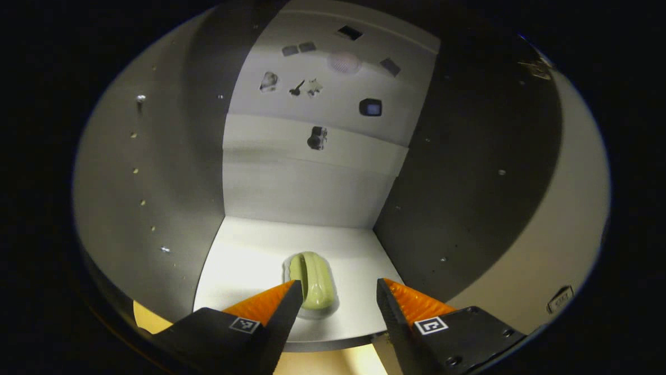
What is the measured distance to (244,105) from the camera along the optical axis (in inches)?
9.95

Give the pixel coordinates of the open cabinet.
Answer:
(166, 177)

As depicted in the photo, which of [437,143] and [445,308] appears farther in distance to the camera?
[437,143]

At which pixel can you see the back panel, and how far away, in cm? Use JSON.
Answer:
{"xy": [319, 182], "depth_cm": 34.8}

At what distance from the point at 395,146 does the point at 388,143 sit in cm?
1.7

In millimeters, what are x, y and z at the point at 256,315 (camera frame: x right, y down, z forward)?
(-48, 87, 76)

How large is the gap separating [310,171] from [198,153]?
20.1 cm

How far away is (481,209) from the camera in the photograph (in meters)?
0.166

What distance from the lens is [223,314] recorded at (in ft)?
0.207

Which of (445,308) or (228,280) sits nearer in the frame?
(445,308)

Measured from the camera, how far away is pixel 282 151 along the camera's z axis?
305 mm

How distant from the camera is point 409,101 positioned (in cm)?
29.5

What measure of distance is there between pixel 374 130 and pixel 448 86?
0.182 m

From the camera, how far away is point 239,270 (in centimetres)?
22.7

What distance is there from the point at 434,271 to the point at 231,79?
1.533ft

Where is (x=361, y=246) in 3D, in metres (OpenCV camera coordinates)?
(0.059, 0.141, 0.355)

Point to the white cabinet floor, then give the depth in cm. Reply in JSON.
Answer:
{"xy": [245, 262], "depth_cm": 24.6}

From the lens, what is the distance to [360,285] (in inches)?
10.05

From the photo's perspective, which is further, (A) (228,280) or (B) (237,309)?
(A) (228,280)

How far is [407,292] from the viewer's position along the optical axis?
10.3cm
